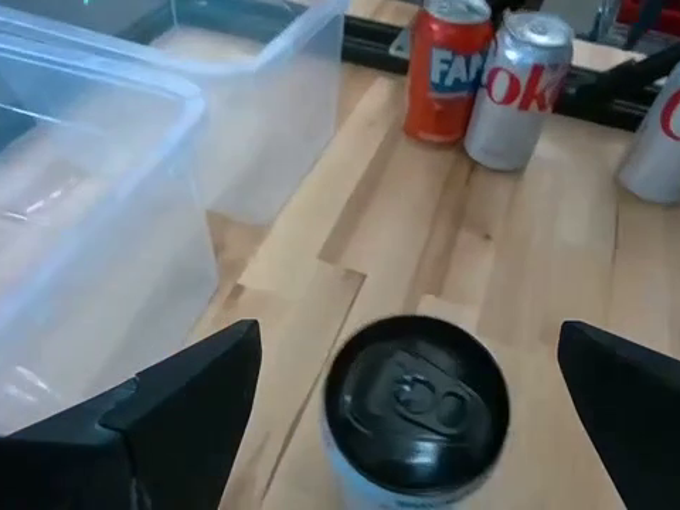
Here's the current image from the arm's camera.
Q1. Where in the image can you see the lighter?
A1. Not visible

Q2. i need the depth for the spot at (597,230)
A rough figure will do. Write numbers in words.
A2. Fifteen inches

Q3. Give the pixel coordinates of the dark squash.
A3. Can't see any dark squash

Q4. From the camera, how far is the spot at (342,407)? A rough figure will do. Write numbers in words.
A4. Five inches

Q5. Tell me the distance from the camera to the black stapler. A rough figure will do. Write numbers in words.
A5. Not in this picture

